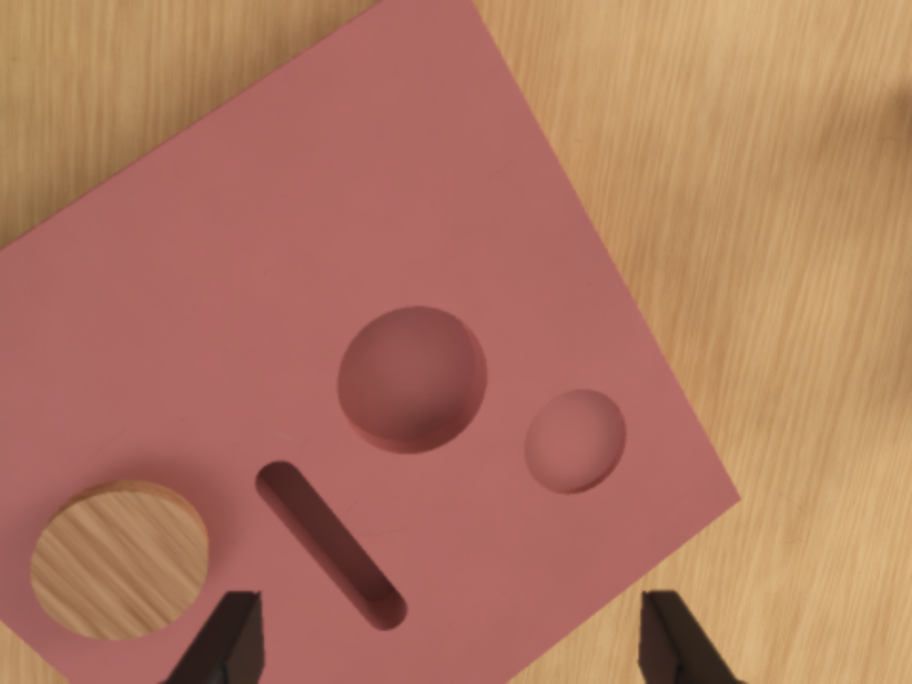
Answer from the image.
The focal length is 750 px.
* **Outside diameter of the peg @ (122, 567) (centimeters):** 4
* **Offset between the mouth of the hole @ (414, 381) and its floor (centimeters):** 1
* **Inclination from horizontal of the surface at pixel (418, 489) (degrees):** 0
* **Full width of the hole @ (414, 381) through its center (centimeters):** 4
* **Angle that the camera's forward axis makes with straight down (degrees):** 22
